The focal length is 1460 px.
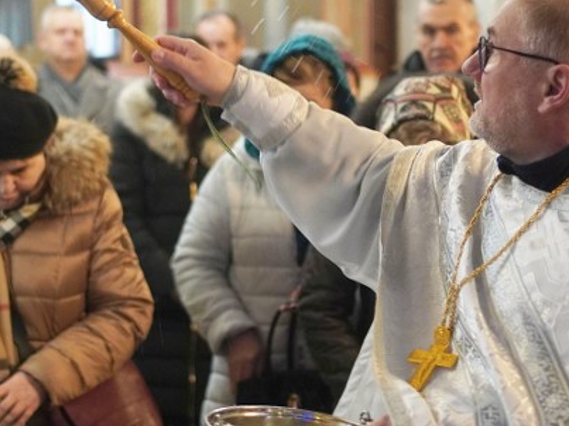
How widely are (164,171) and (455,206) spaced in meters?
2.26

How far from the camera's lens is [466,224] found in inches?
95.8

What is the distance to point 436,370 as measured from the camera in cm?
235

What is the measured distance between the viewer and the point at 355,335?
364cm

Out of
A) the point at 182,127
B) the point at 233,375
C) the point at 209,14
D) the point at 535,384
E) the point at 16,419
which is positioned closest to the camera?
the point at 535,384

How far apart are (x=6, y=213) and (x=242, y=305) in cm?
80

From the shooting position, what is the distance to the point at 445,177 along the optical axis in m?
2.52

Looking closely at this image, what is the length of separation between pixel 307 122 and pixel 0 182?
119 cm

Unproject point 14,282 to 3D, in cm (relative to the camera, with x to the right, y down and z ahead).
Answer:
(-64, 17, 346)

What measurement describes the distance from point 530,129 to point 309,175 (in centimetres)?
40

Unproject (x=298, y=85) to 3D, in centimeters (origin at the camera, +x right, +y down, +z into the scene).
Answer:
(3, -31, 353)

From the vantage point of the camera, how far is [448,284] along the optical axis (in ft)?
7.99

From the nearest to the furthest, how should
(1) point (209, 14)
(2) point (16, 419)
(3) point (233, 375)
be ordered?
(2) point (16, 419) → (3) point (233, 375) → (1) point (209, 14)

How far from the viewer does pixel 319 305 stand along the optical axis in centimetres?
363

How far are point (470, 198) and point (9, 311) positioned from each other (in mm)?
1384

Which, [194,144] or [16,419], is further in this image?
[194,144]

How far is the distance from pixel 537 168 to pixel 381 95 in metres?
1.71

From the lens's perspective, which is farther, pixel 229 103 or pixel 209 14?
pixel 209 14

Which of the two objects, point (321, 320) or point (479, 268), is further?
point (321, 320)

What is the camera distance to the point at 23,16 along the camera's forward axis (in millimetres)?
11694

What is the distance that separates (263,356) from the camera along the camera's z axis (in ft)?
13.0

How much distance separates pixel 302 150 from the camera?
97.7 inches

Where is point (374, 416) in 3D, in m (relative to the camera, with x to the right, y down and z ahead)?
(0.15, 0.34, 2.48)
